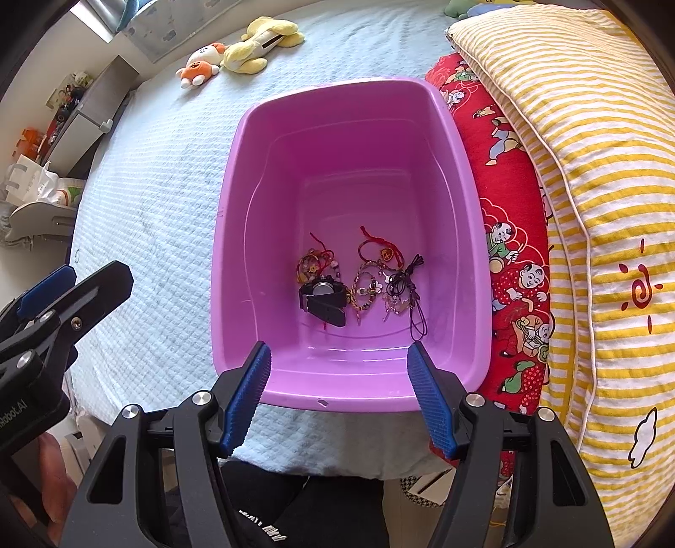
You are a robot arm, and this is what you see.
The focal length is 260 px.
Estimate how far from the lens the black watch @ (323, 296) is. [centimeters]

34.3 centimetres

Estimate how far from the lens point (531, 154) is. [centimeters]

14.8 centimetres

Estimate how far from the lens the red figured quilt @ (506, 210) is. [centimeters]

18.6 centimetres

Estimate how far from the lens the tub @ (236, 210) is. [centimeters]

26.3 centimetres

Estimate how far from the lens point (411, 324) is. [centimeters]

37.1 centimetres

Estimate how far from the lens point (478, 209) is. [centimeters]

19.7 centimetres

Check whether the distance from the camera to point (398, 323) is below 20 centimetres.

No

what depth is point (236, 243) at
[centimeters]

26.3 centimetres

